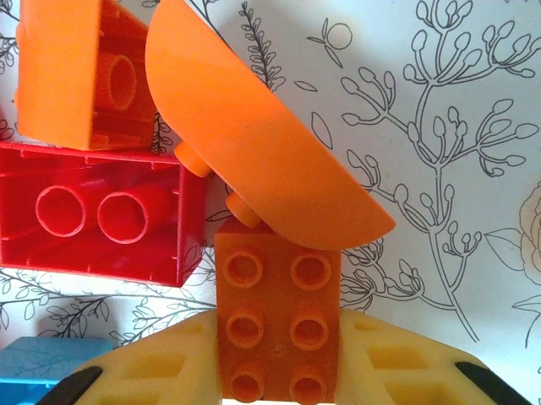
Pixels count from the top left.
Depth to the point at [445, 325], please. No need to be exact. 10 cm
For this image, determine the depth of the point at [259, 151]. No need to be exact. 7 cm
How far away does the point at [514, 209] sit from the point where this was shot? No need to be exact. 9 cm
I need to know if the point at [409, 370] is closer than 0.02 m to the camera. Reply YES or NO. NO
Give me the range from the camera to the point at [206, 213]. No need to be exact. 10 cm
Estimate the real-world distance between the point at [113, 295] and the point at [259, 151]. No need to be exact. 8 cm
